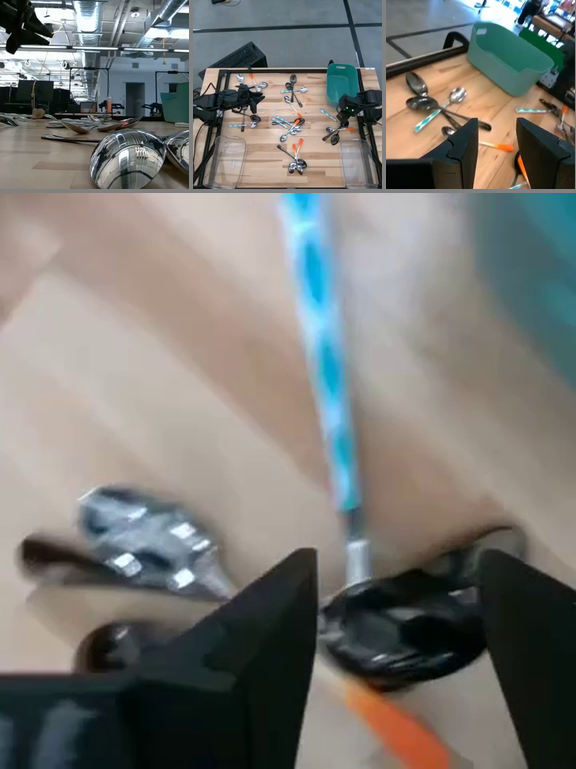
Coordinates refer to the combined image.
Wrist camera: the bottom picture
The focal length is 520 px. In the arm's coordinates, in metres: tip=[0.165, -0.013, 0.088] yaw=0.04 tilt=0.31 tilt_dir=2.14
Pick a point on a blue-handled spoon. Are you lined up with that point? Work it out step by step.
Blue-handled spoon: at (324, 370)
Going straight down, the gripper lands at: (416, 510)
Error right in the picture ≈ -0.036 m
Error up in the picture ≈ 0.053 m
Picture right, in the arm's axes = (cos(yaw), sin(yaw)) = (cos(0.04), sin(0.04)) = (0.999, 0.040)
Picture up, in the arm's axes = (-sin(yaw), cos(yaw)) = (-0.040, 0.999)
Move = error right × picture right + error up × picture up = -0.036 × (0.999, 0.040) + 0.053 × (-0.040, 0.999) = (-0.038, 0.052) m
New position = tip + move = (0.165, -0.013) + (-0.038, 0.052) = (0.127, 0.039) m
Length of the move = √((-0.038)² + 0.052²) = 0.064 m
Lined up (within 0.02 m)? 0.064 ≥ 0.02, so no
